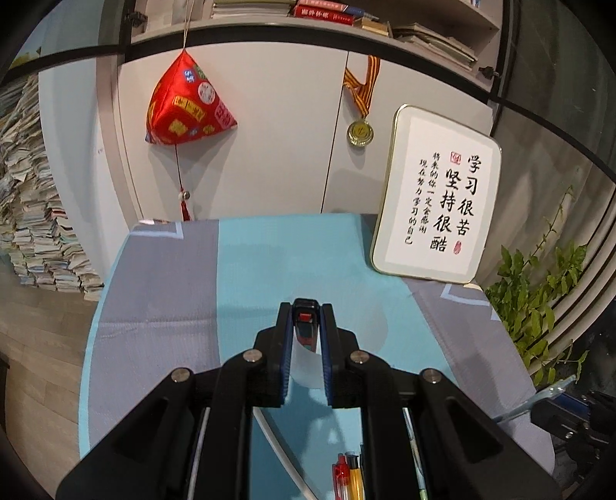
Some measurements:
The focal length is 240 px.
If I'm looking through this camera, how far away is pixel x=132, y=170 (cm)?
approx. 44.3 cm
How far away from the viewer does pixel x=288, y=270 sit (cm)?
approx. 30.8 cm
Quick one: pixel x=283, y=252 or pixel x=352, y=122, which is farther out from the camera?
pixel x=352, y=122
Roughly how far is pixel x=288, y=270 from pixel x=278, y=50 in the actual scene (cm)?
approx. 43.3 cm
